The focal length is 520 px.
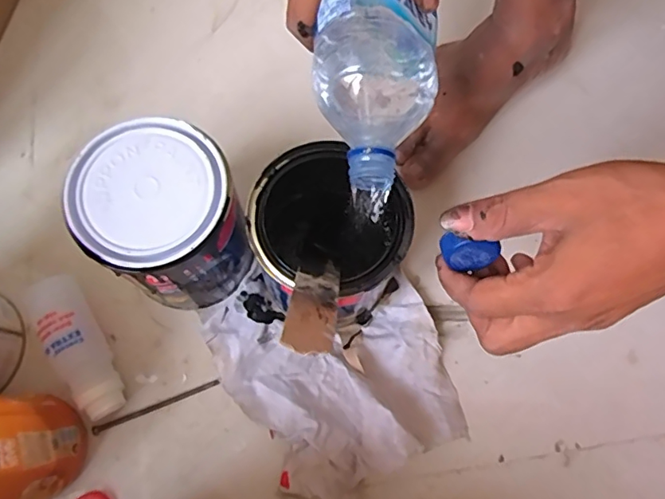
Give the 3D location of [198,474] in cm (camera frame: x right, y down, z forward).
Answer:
(-10.5, 17.7, 40.7)

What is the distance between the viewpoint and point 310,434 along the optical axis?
405 mm

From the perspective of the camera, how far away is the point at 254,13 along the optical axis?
1.764ft

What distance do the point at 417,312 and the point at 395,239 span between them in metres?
0.12

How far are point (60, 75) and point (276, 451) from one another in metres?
0.41

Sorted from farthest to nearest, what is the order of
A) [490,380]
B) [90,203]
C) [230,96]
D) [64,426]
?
1. [230,96]
2. [490,380]
3. [64,426]
4. [90,203]

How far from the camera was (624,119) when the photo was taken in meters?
0.52

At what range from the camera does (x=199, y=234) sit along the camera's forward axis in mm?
330

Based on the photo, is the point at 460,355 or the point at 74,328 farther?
the point at 460,355

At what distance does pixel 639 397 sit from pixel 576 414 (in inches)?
2.29

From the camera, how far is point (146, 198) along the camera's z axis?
33.8 centimetres

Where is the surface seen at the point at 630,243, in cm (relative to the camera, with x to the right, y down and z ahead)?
(13.2, -0.3, 23.0)

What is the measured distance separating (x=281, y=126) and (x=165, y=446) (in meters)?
0.30

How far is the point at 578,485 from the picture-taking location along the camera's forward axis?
41.6cm

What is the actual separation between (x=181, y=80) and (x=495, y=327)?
393 millimetres

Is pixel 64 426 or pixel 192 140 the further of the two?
pixel 64 426

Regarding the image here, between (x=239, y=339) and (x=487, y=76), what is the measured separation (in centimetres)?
30.9

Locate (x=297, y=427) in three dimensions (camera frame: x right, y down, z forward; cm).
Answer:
(-2.7, 14.0, 40.7)

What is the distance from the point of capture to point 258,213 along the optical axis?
34.4 centimetres

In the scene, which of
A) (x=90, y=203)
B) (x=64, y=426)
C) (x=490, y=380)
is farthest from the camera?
(x=490, y=380)

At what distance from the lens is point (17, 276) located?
45.1 cm

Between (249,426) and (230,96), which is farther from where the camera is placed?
(230,96)

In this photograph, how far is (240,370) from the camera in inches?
16.58
